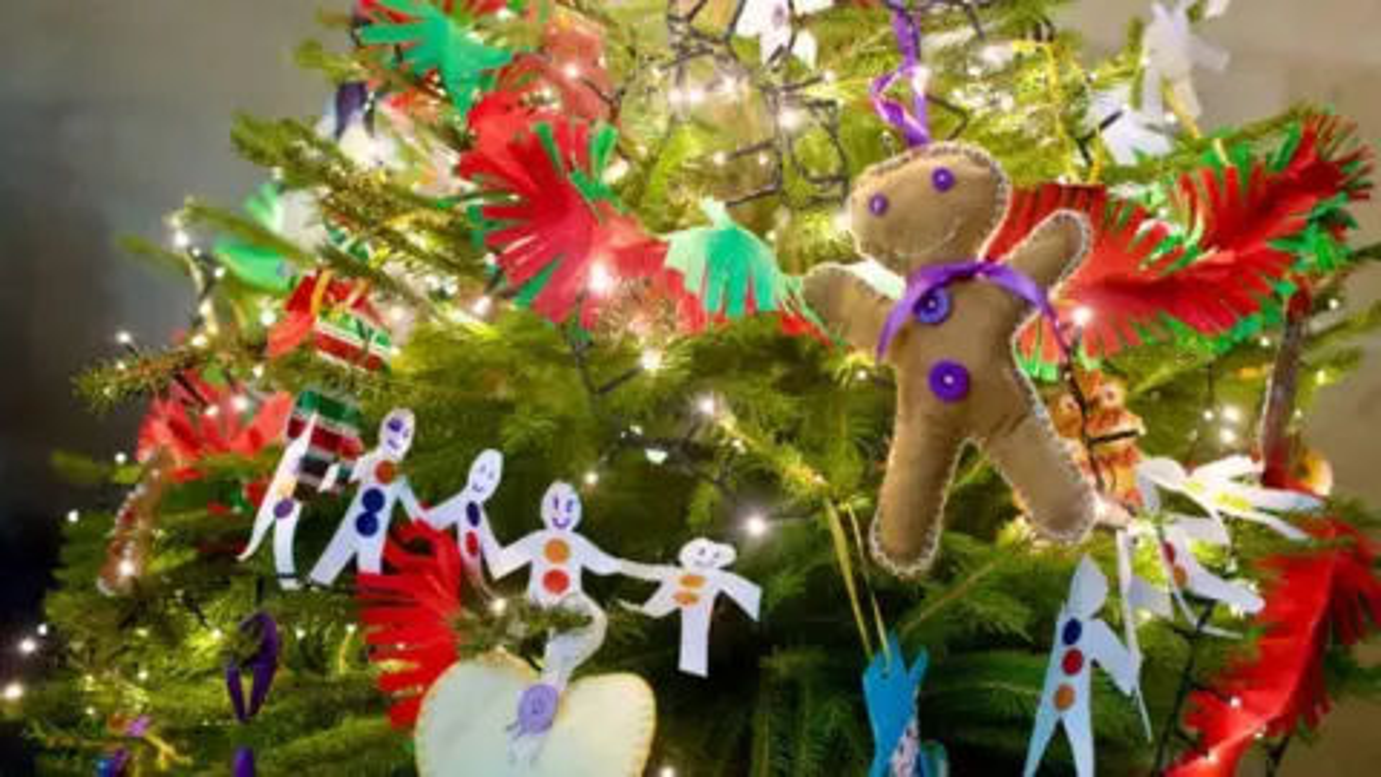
| the paper chain of people at (481, 542) to the gingerbread man ornament at (950, 341) dist (mm) | 186 |
| the purple ribbon scarf at (965, 274) to the point at (332, 453) dist (mm) | 271 |
| the paper snowman cutout at (372, 502) to the point at (1290, 182) dist (mm) | 358 |
| the point at (608, 519) to the point at (824, 588) dist (mm) | 102 |
| depth at the paper snowman cutout at (372, 502) (mm) | 766 |
| the gingerbread man ornament at (950, 341) depth estimate (mm) | 690 |
